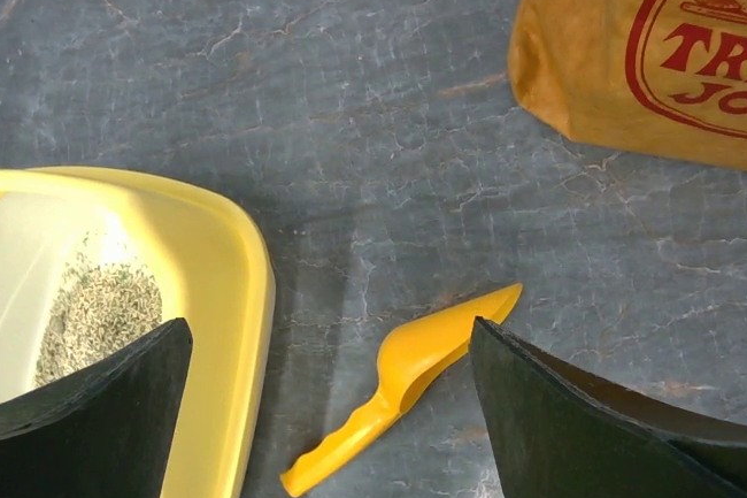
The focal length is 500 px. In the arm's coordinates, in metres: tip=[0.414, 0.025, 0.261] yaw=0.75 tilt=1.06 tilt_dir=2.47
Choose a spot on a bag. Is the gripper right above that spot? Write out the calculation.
Bag: at (680, 76)
Where the gripper would land: (406, 341)
Gap right in the picture ≈ 0.155 m
Gap up in the picture ≈ 0.134 m
Picture right, in the arm's axes = (cos(yaw), sin(yaw)) = (cos(0.75), sin(0.75)) = (0.732, 0.682)
Picture up, in the arm's axes = (-sin(yaw), cos(yaw)) = (-0.682, 0.732)
Move = gap right * picture right + gap up * picture up = 0.155 * (0.732, 0.682) + 0.134 * (-0.682, 0.732) = (0.022, 0.204) m
Target = tip + move = (0.414, 0.025) + (0.022, 0.204) = (0.436, 0.229) m
Length of the move = sqrt(0.022^2 + 0.204^2) = 0.205 m
Lined up (within 0.02 m)? 0.205 >= 0.02, so no
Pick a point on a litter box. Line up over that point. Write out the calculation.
Litter box: at (1, 225)
Where the gripper would land: (406, 341)
Gap right in the picture ≈ -0.324 m
Gap up in the picture ≈ 0.098 m
Picture right, in the arm's axes = (cos(yaw), sin(yaw)) = (cos(0.75), sin(0.75)) = (0.732, 0.682)
Picture up, in the arm's axes = (-sin(yaw), cos(yaw)) = (-0.682, 0.732)
Move = gap right * picture right + gap up * picture up = -0.324 * (0.732, 0.682) + 0.098 * (-0.682, 0.732) = (-0.304, -0.149) m
Target = tip + move = (0.414, 0.025) + (-0.304, -0.149) = (0.110, -0.124) m
Length of the move = sqrt((-0.304)^2 + (-0.149)^2) = 0.339 m
Lined up before the move (within 0.02 m)? 0.339 >= 0.02, so no
